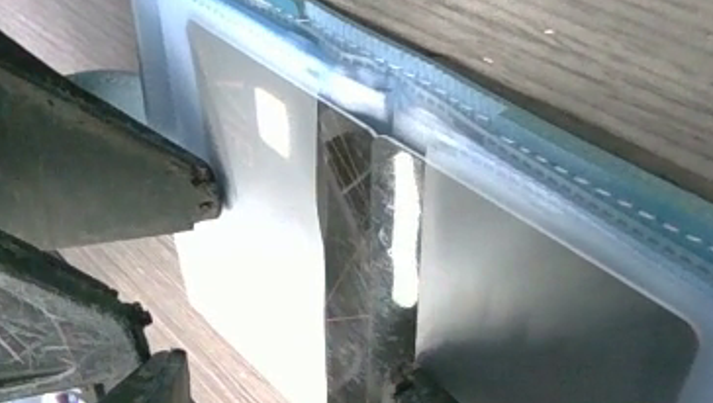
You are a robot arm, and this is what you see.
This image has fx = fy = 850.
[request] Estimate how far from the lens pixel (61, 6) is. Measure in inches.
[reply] 9.0 in
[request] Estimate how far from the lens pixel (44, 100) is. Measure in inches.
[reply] 6.6 in
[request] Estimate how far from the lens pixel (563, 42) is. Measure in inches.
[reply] 4.1 in
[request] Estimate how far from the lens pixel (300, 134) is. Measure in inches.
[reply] 5.7 in
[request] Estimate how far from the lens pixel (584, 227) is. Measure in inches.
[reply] 4.1 in
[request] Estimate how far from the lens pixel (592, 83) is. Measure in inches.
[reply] 4.1 in
